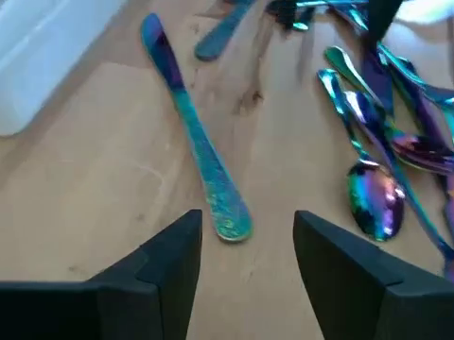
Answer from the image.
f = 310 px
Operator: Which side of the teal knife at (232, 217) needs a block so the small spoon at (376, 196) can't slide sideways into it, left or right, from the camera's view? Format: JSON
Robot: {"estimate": "right"}
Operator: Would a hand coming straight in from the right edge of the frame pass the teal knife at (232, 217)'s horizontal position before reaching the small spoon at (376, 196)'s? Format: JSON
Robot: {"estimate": "no"}
